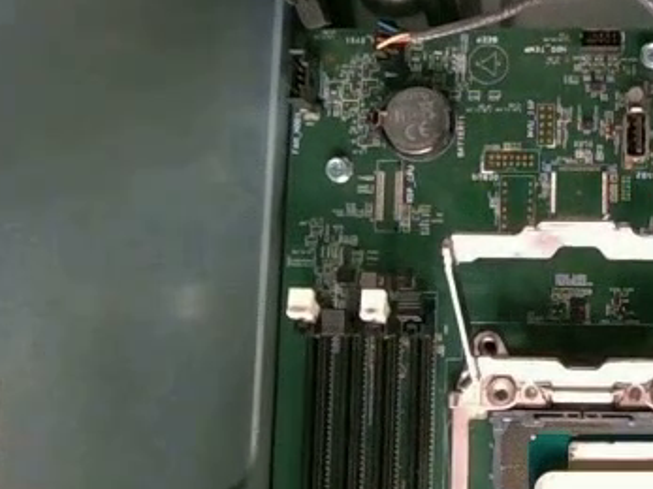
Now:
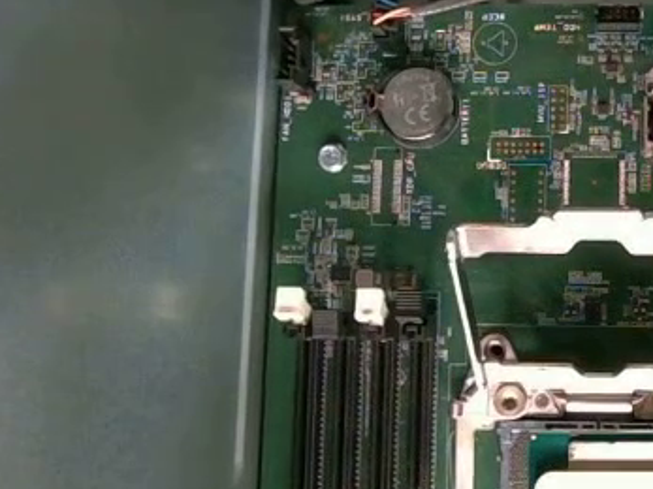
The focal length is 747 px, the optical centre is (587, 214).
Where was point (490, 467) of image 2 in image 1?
[483, 453]
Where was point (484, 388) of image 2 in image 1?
[478, 380]
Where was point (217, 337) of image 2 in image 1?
[234, 334]
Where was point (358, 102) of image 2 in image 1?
[362, 118]
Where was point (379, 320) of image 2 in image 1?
[382, 318]
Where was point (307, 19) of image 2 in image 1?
[315, 42]
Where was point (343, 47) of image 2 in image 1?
[348, 68]
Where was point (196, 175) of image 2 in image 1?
[217, 187]
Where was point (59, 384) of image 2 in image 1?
[102, 374]
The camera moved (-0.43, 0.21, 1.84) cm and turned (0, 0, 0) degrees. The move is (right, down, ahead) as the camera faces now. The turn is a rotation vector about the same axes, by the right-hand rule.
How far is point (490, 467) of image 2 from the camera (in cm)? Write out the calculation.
Match in image 1: (483, 453)
Lens distortion: small
Corrected for the turn = (483, 453) rotated by (0, 0, 0) degrees = (483, 453)
Disparity in y = 453 - 467 = -14 px
Pixels from centre = 453 - 214 = 239 px
Depth = (focal length · move down - pixels from centre · move ahead) / disparity = (747 · 0.21 - 239 · 1.84) / (-14) = (156.87 - 439.76) / (-14) = -282.89 / (-14) = 20.2 cm
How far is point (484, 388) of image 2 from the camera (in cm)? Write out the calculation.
Match in image 1: (478, 380)
Lens distortion: small
Corrected for the turn = (478, 380) rotated by (0, 0, 0) degrees = (478, 380)
Disparity in y = 380 - 388 = -8 px, too small to triangulate
Depth ≈ 19.0 cm
